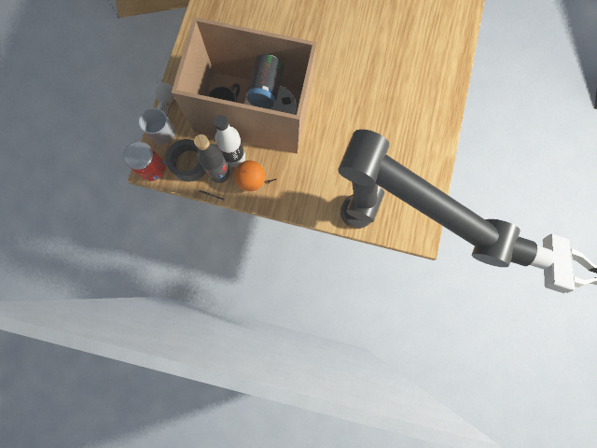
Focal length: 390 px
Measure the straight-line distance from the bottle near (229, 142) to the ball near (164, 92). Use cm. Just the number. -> 29.0
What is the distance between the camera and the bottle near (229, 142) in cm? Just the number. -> 92.9
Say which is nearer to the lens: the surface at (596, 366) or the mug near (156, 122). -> mug near (156, 122)
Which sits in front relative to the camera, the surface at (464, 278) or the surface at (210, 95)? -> surface at (210, 95)
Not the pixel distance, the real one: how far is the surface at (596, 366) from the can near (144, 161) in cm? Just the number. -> 197.2
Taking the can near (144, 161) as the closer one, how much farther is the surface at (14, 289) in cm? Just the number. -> 69.6
